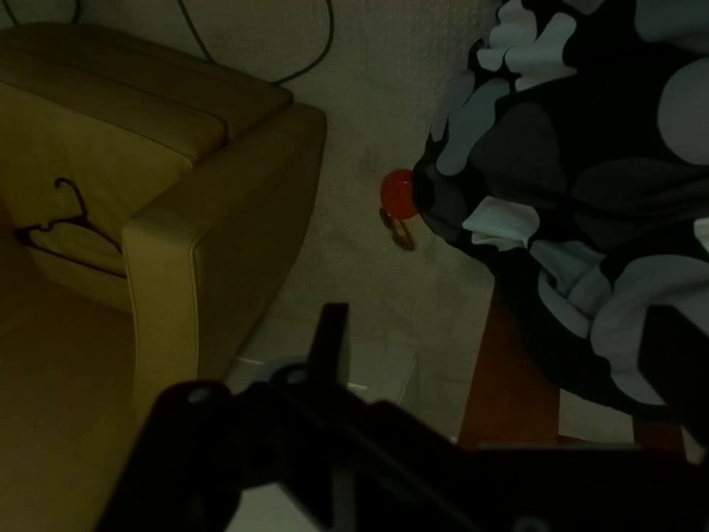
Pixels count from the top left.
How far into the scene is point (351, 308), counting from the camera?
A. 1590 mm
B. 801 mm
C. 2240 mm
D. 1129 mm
A.
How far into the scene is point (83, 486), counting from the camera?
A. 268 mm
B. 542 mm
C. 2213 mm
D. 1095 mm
D.
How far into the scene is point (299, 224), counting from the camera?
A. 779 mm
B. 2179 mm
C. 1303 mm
C.
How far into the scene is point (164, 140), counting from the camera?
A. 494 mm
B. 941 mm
B.
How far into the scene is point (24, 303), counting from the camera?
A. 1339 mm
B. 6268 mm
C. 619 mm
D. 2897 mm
A.
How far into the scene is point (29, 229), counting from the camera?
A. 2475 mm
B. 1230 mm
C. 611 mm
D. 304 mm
B.
